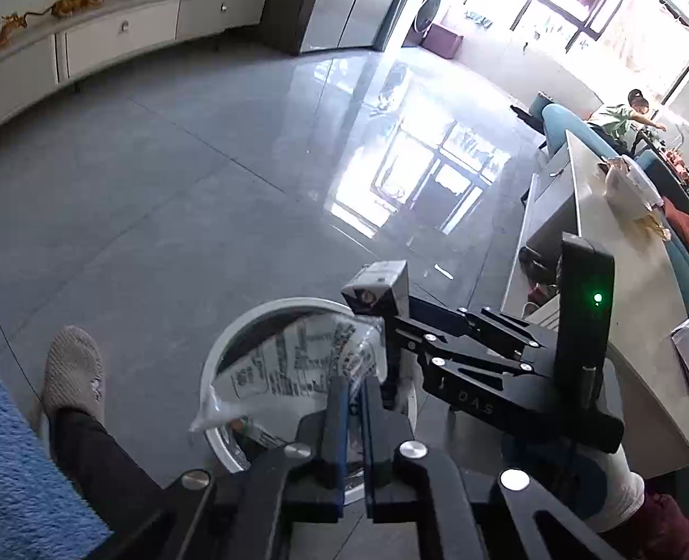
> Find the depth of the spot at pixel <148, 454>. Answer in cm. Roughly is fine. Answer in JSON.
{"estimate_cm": 43}
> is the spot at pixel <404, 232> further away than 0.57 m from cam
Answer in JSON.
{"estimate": true}
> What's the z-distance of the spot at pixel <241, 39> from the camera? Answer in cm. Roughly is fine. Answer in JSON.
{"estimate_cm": 155}
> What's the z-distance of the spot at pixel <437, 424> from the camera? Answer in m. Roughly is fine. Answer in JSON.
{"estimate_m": 0.61}
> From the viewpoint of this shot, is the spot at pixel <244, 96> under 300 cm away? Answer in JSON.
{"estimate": true}
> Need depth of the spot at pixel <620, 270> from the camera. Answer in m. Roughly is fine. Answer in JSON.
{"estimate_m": 0.50}
